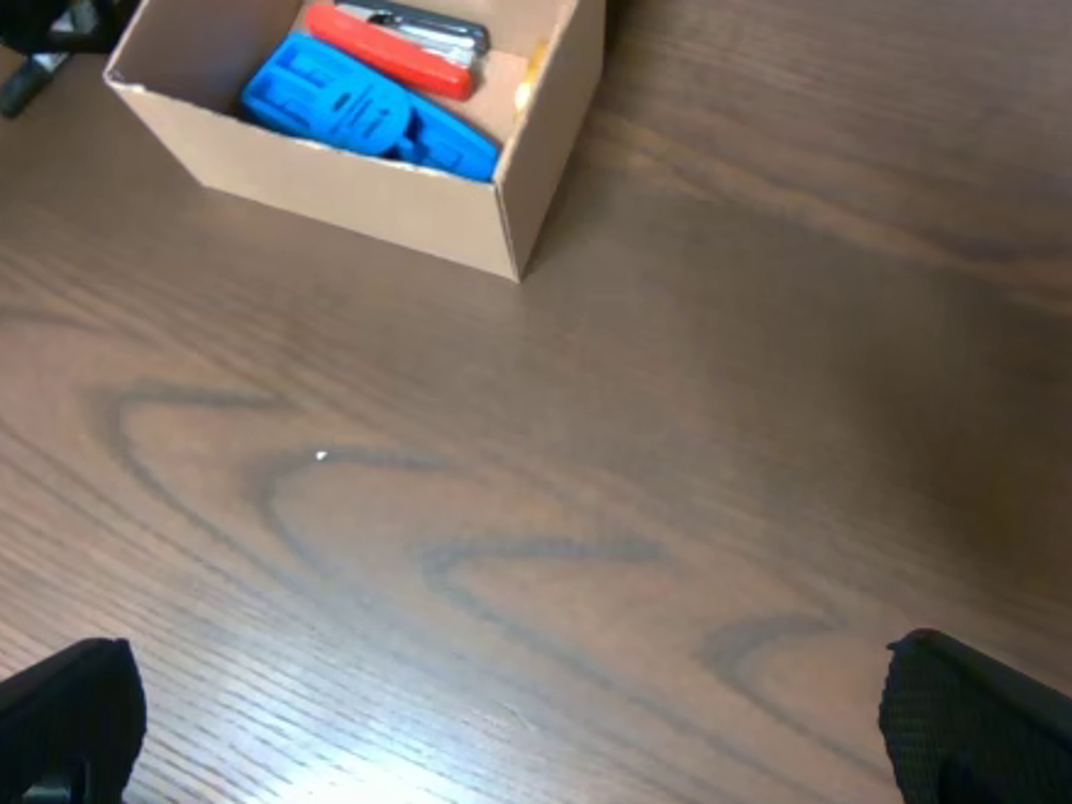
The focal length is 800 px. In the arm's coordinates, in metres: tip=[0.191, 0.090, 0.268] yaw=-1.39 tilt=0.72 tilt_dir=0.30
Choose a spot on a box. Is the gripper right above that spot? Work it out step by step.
Box: pixel (220, 13)
Spot straight below the gripper: (567, 648)
Offset right in the image ~ -0.172 m
Offset up in the image ~ 0.311 m
Image right, in the arm's axes = (cos(yaw), sin(yaw)) = (cos(-1.39), sin(-1.39)) = (0.180, -0.984)
Image up, in the arm's axes = (-sin(yaw), cos(yaw)) = (0.984, 0.180)
Move = offset right * image right + offset up * image up = -0.172 * (0.180, -0.984) + 0.311 * (0.984, 0.180) = (0.275, 0.225) m
New position = tip + move = (0.191, 0.090) + (0.275, 0.225) = (0.466, 0.315) m
Distance to move = sqrt(0.275**2 + 0.225**2) = 0.355 m
Lined up (within 0.02 m)? 0.355 >= 0.02, so no
